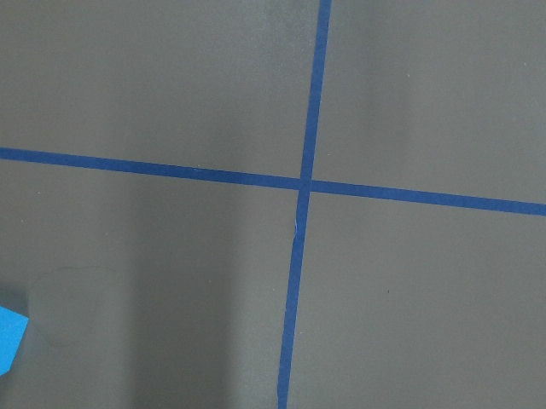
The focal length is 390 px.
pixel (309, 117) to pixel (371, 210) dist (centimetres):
9.9
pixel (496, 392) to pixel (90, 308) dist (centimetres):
36.6
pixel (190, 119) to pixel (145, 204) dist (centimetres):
8.4
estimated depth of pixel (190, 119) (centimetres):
34.7
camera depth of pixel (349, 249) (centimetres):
34.7
